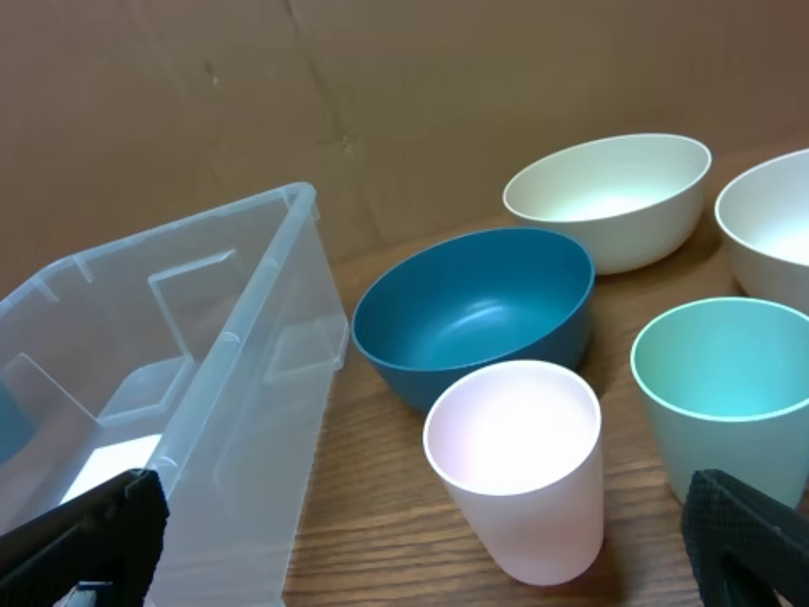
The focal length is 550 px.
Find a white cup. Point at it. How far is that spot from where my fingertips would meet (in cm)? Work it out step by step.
Where the fingertips would meet: pixel (415, 502), depth ≈ 9.5 cm
White cup: pixel (513, 424), depth ≈ 26.2 cm
Forward = object depth - fingertip depth = 26.2 - 9.5 = 16.7 cm
Right of the fingertips ≈ 4.6 cm
Down from the fingertips ≈ 2.4 cm
Straight-line distance = √(forward² + right² + down²) = √(16.7² + 4.6² + 2.4²) = 17.5 cm
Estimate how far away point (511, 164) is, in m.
0.591
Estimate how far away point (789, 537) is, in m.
0.069
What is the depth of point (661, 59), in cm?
53.2
